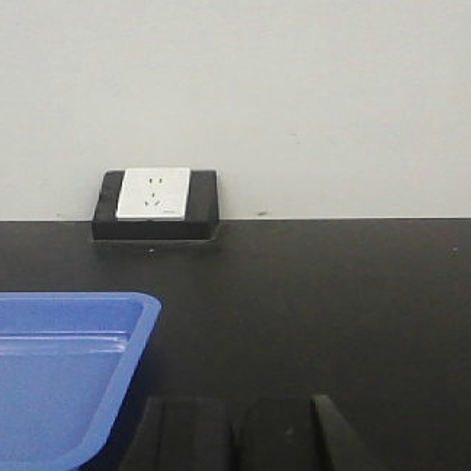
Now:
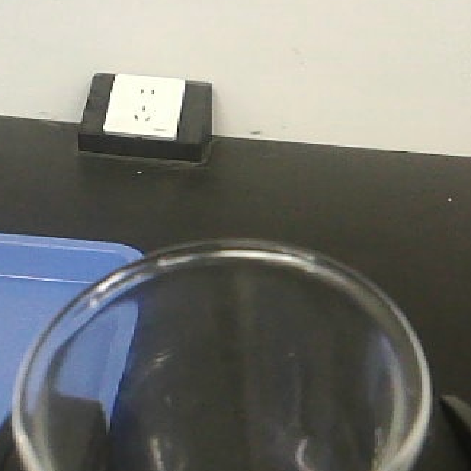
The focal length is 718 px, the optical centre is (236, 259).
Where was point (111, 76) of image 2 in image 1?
[121, 172]
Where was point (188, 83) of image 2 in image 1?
[193, 171]
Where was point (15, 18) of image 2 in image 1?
[30, 127]
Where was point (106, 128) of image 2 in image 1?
[119, 215]
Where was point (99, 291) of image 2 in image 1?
moved
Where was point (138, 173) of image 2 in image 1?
[150, 251]
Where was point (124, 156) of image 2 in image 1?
[136, 240]
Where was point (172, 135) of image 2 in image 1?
[180, 216]
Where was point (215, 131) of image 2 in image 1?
[223, 214]
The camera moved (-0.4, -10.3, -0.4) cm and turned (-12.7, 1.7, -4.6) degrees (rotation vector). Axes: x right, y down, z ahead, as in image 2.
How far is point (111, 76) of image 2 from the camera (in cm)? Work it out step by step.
In image 1: (121, 172)
Lens distortion: small
Without the rotation = (121, 172) rotated by (12.7, -1.7, 4.6) degrees = (106, -8)
Shift in y = -8 - 76 = -84 px
Pixels from centre = -8 - 259 = -267 px
Depth = (focal length · move down - pixels from centre · move ahead) / shift = (718 · (-10.3) - (-267) · (-0.4)) / (-84) = (-7395.4 - 106.8) / (-84) = -7502.2 / (-84) = 89.3 cm
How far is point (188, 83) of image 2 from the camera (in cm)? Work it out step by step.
In image 1: (193, 171)
Lens distortion: small
Without the rotation = (193, 171) rotated by (12.7, -1.7, 4.6) degrees = (183, -2)
Shift in y = -2 - 83 = -85 px
Pixels from centre = -2 - 259 = -261 px
Depth = (focal length · move down - pixels from centre · move ahead) / shift = (718 · (-10.3) - (-261) · (-0.4)) / (-85) = (-7395.4 - 104.4) / (-85) = -7499.8 / (-85) = 88.2 cm
